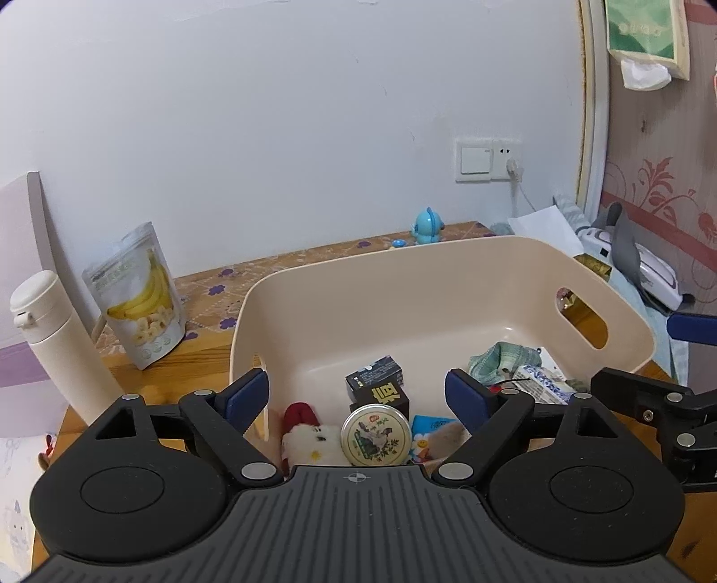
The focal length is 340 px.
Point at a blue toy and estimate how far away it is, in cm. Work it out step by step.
Location: (429, 225)
Opposite edges: (413, 236), (441, 219)
Span in the image = sqrt((441 - 413)^2 + (236 - 219)^2) = 33 px
Real span ≈ 5.5 cm
Distance from the camera = focal length * real span / span in the image = 340 * 5.5 / 33 = 56.7 cm
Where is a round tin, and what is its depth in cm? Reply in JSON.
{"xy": [377, 432], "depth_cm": 23.0}
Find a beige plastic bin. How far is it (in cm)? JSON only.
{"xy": [431, 306], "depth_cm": 34.1}
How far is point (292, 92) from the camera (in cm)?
45.7
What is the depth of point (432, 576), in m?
0.04
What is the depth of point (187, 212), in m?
0.51
